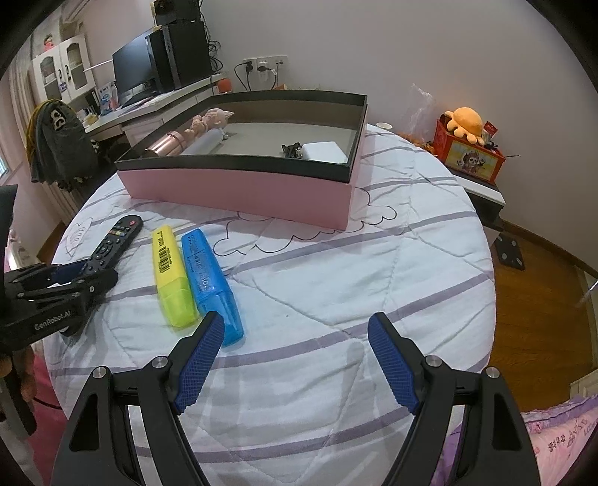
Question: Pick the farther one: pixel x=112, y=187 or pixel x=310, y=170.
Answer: Pixel x=112, y=187

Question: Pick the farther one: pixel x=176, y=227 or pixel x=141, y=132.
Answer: Pixel x=141, y=132

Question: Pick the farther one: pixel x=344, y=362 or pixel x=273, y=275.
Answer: Pixel x=273, y=275

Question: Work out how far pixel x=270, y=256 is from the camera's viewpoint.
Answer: Around 6.8 inches

